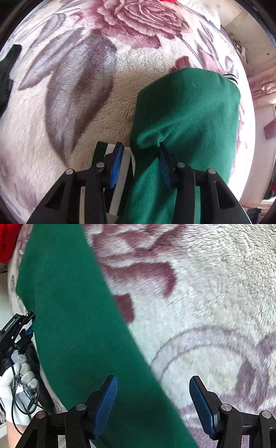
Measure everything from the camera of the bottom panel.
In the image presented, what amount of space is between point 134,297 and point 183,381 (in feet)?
0.534

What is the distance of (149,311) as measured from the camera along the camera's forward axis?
0.728ft

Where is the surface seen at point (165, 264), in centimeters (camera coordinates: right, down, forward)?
(3.7, -10.4, 18.7)

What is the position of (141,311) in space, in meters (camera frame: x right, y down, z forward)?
(0.005, -0.038, 0.228)

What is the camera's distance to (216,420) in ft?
0.201

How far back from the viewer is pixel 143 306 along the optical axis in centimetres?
22.4

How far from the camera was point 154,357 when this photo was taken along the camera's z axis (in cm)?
24.0

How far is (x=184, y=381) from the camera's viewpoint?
228mm

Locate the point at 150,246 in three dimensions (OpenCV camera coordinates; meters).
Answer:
(0.016, -0.135, 0.187)

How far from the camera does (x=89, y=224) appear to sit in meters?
0.217

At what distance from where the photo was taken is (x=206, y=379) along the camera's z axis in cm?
21.0

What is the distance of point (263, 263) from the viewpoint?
0.386ft

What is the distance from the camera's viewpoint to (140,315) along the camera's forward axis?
9.03 inches
